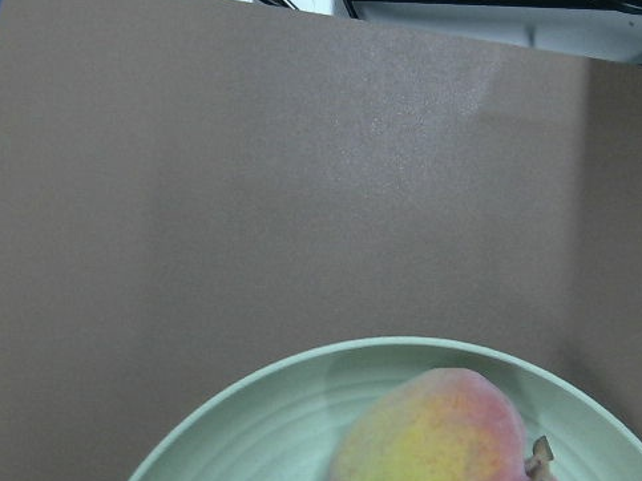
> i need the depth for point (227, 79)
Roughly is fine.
0.26 metres.
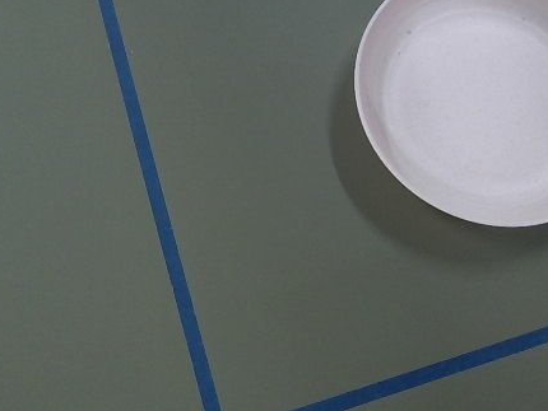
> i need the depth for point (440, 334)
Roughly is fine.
0.39 metres.
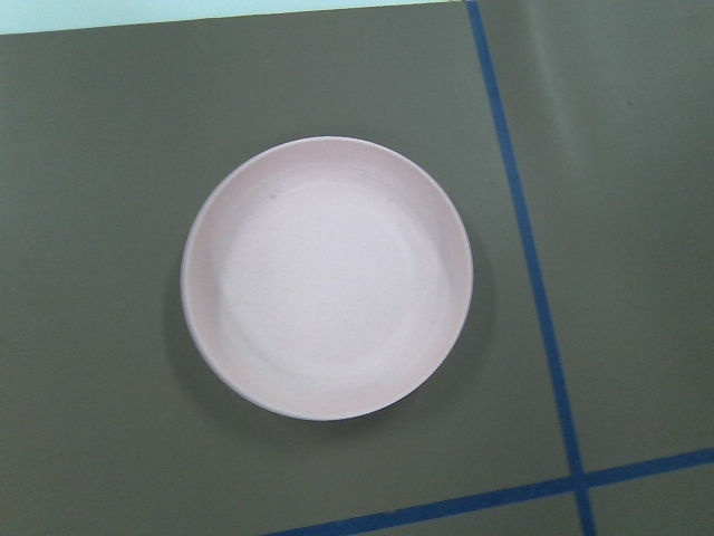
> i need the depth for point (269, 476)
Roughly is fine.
0.35 metres.
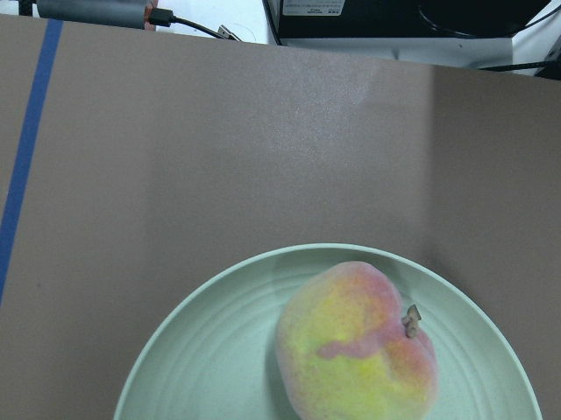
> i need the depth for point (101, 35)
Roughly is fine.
0.27 metres.
